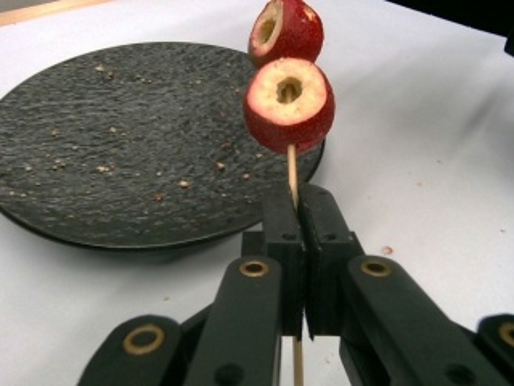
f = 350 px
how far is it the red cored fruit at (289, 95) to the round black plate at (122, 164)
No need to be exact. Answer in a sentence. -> Measured in 3D, the distance from the red cored fruit at (289, 95) to the round black plate at (122, 164) is 14 cm.
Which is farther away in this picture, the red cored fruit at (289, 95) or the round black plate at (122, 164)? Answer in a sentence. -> Between the red cored fruit at (289, 95) and the round black plate at (122, 164), the object deeper in the scene is the round black plate.
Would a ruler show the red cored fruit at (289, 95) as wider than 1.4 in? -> Nope
